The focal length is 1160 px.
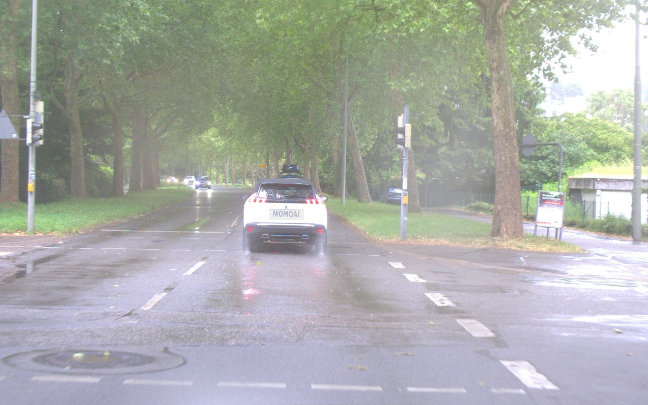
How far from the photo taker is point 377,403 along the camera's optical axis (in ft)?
27.3

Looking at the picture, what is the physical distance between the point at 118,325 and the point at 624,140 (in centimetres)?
6519

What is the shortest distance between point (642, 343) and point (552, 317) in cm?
202

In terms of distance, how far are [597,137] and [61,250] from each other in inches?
2217

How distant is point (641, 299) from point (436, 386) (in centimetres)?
872

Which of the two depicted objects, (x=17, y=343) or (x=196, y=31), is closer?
(x=17, y=343)

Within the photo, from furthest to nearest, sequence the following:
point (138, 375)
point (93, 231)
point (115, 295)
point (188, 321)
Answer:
point (93, 231), point (115, 295), point (188, 321), point (138, 375)

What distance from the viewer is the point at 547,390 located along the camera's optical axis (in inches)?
356

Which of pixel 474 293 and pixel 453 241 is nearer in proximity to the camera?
pixel 474 293

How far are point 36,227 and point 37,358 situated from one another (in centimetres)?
1975

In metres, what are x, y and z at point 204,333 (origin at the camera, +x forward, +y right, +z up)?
(11.46, -1.16, -1.33)

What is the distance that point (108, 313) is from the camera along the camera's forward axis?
42.2 feet

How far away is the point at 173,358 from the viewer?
972cm

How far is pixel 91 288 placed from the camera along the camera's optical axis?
52.2ft

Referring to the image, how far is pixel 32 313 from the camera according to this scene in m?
12.9

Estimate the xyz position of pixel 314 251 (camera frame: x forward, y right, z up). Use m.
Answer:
(23.32, -0.15, -1.07)

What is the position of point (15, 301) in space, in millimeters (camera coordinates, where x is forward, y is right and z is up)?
(13975, -3699, -1237)

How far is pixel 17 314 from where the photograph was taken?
41.4ft

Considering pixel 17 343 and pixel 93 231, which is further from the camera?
pixel 93 231

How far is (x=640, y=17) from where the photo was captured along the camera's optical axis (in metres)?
32.3

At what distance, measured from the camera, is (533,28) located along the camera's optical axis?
3476 centimetres

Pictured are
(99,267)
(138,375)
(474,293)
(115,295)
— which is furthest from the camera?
(99,267)

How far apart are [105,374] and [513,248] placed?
735 inches
